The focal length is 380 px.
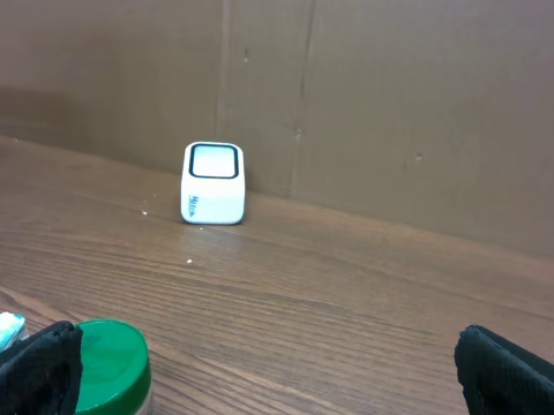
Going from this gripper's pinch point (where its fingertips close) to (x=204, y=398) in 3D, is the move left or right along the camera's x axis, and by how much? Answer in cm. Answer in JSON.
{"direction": "left", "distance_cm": 5.6}

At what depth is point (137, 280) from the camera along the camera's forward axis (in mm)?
411

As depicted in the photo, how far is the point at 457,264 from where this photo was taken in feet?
1.69

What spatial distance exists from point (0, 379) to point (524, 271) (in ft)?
1.97

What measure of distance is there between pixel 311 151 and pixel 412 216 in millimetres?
195

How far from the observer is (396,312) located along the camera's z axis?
40.5 cm

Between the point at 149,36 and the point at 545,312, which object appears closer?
the point at 545,312

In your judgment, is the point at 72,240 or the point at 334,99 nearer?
the point at 72,240

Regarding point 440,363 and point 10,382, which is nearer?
point 10,382

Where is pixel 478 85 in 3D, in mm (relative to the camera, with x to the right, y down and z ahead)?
(276, -167, 508)

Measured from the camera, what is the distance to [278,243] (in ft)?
1.69

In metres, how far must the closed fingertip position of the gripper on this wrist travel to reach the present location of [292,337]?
0.28

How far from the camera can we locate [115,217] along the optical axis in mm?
534

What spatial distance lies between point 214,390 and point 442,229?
44.8 centimetres

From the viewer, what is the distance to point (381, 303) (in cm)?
41.7

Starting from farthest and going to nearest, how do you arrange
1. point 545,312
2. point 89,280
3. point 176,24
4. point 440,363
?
point 176,24 → point 545,312 → point 89,280 → point 440,363

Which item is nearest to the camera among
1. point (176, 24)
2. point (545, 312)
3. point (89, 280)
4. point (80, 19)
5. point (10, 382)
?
point (10, 382)

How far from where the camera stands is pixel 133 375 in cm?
19.7

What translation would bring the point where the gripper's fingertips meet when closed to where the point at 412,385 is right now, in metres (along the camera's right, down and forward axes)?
(0.116, 0.118, 0.224)

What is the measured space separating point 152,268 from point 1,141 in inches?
23.18

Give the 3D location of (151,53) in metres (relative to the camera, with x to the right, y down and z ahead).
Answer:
(-0.218, -0.268, 0.649)

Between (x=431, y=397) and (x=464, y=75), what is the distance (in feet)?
1.36

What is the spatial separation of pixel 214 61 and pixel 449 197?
43.6 cm

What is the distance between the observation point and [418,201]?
0.59 meters

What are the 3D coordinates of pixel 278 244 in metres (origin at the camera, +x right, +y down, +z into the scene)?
(0.003, 0.051, 0.511)

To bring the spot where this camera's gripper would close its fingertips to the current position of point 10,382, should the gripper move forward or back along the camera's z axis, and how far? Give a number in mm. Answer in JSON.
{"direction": "back", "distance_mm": 24}

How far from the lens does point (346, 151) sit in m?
0.60
